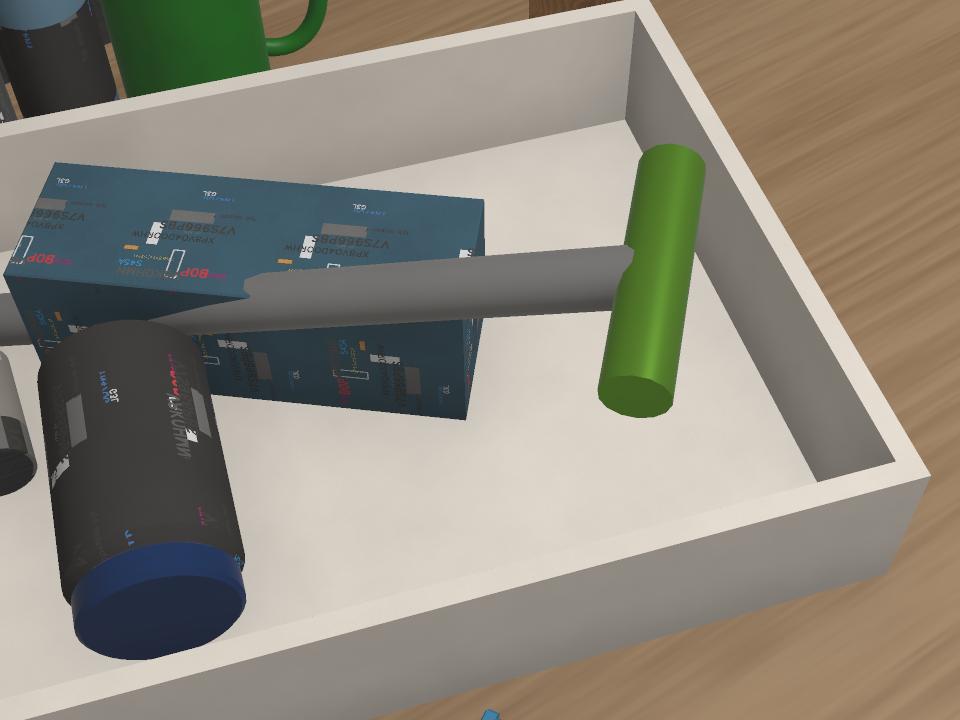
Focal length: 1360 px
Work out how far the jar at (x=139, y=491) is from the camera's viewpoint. 51.2 cm
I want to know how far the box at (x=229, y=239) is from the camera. 58.5 cm
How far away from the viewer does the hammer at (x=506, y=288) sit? 52.1 cm
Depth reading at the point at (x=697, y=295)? 65.9 cm
